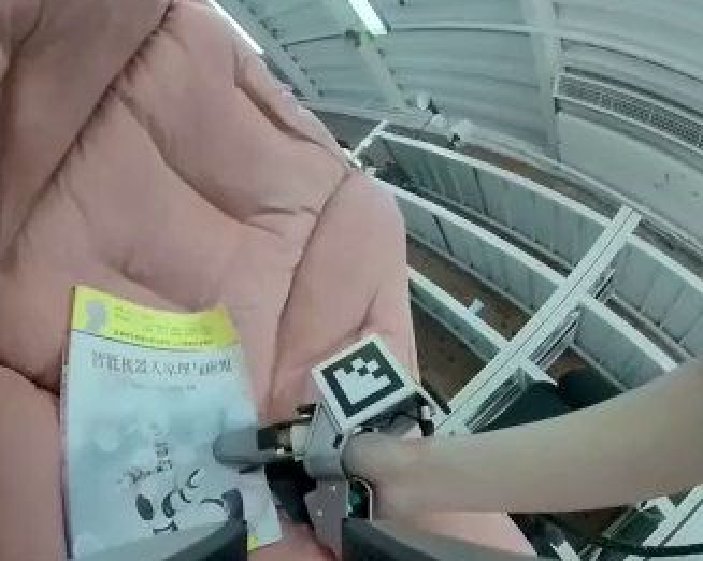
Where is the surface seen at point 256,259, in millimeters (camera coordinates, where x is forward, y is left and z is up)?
(436, 127, 32)

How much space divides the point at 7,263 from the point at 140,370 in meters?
0.151

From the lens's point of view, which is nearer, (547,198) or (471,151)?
(547,198)

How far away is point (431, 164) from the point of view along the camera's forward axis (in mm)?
2595

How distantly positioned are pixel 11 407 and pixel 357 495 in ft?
0.883

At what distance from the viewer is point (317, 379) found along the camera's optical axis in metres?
0.244

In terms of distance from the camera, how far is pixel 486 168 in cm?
205.9

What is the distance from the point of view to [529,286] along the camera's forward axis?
1843mm

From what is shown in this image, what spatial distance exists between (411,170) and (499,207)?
0.924m

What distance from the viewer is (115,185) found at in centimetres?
28.5

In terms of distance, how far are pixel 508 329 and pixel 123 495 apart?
2.316m

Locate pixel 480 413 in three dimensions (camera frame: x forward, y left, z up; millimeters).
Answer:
(1516, -667, -636)

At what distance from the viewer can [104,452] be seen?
18.6 centimetres

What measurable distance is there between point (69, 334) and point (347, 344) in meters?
0.329

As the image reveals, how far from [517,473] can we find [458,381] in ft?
6.802

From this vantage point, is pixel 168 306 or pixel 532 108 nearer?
pixel 168 306

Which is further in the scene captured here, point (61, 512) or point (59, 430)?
point (59, 430)

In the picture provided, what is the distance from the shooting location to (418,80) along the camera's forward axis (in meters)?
3.517

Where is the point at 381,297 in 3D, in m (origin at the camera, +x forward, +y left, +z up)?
(0.483, -0.044, -0.024)

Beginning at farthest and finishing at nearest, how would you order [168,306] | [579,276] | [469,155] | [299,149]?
[469,155], [579,276], [299,149], [168,306]

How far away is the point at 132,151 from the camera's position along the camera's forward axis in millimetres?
304

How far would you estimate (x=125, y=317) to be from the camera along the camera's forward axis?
0.266m

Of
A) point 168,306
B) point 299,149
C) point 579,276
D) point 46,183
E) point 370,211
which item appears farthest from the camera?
point 579,276
